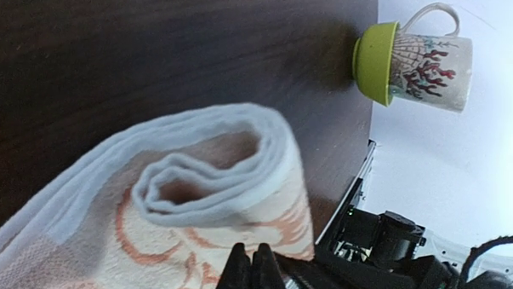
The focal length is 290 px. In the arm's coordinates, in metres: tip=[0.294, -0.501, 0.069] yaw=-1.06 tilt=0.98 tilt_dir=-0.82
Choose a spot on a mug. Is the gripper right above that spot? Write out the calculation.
Mug: at (432, 68)
Going straight down, the gripper lands at: (212, 237)
Gap right in the picture ~ 0.276 m
Gap up in the picture ~ 0.054 m
Picture right, in the arm's axes = (cos(yaw), sin(yaw)) = (cos(-1.06), sin(-1.06)) = (0.489, -0.872)
Picture up, in the arm's axes = (-sin(yaw), cos(yaw)) = (0.872, 0.489)
Move = gap right * picture right + gap up * picture up = 0.276 * (0.489, -0.872) + 0.054 * (0.872, 0.489) = (0.182, -0.214) m
Target = tip + move = (0.294, -0.501) + (0.182, -0.214) = (0.476, -0.715) m
Length of the move = sqrt(0.182**2 + (-0.214)**2) = 0.281 m
Lined up (within 0.02 m)? 0.281 >= 0.02, so no
